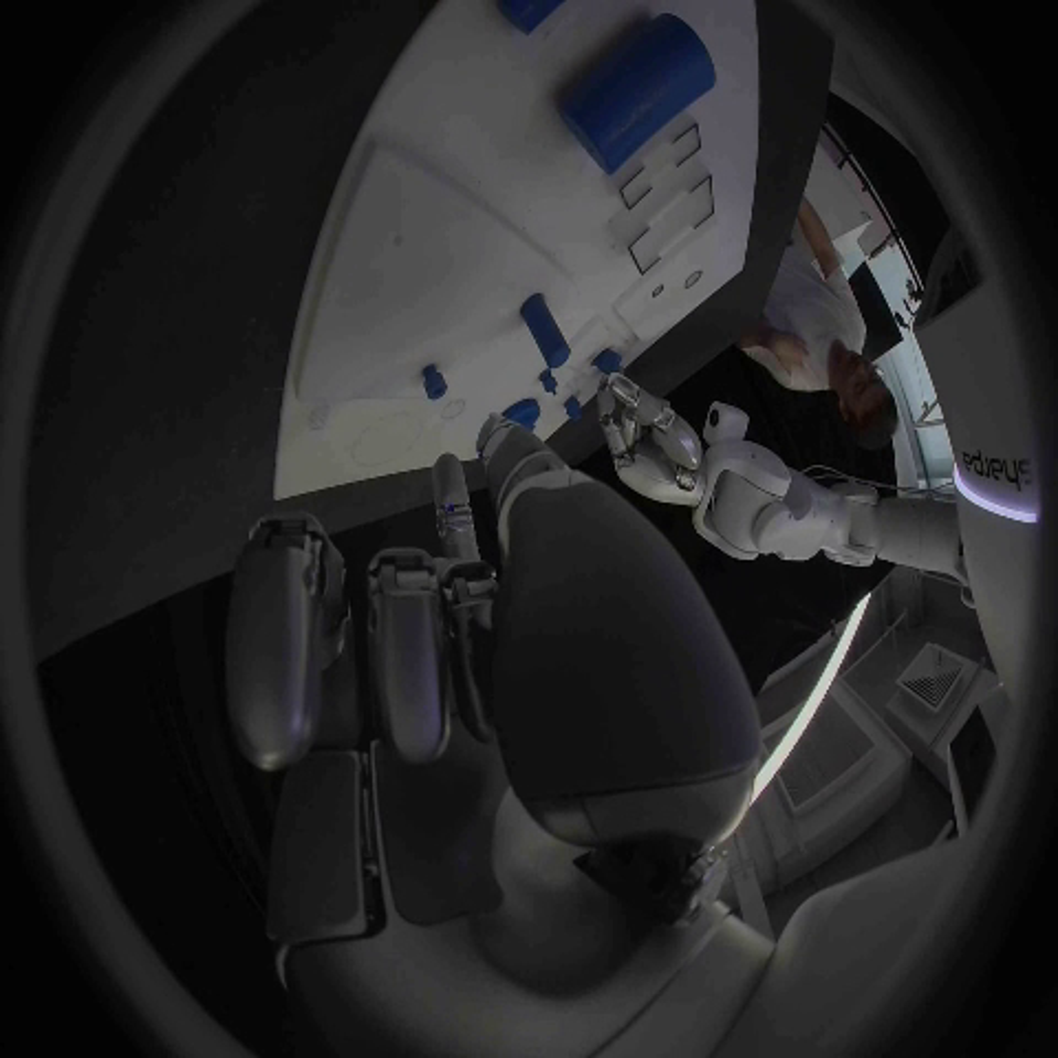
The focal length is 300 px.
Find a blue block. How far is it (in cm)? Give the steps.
Pixel: (538, 318)
Edge pixels: (529, 300), (562, 362)
Span in pixels = sqrt((562 - 529)^2 + (362 - 300)^2) = 70 px
Actual span ≈ 3.9 cm
Depth = focal length * actual span / span in pixels = 300 * 3.9 / 70 = 16.7 cm
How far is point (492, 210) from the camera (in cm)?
11.0
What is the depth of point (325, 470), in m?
0.21
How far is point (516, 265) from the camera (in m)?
0.14
